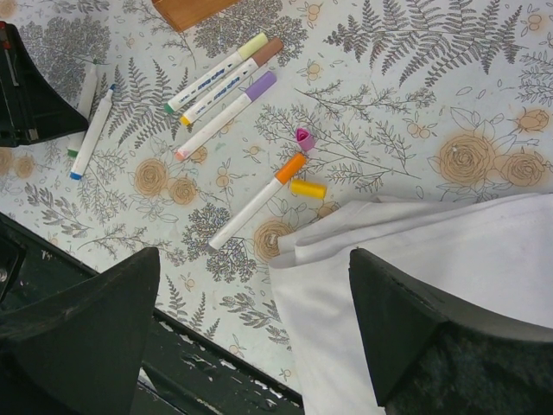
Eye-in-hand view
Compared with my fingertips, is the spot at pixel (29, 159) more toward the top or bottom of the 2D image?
Top.

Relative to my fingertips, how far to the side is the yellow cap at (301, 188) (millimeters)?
Right: 40 millimeters.

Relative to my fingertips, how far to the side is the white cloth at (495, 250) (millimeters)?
Right: 166 millimeters.

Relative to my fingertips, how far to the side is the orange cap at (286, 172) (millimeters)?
Right: 27 millimeters.

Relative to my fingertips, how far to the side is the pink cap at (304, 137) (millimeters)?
Right: 41 millimeters.

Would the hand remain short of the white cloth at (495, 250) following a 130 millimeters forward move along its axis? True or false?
False.

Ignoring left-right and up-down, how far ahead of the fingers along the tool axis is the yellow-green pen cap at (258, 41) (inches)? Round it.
11 inches.

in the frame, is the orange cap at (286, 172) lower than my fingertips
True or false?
False.

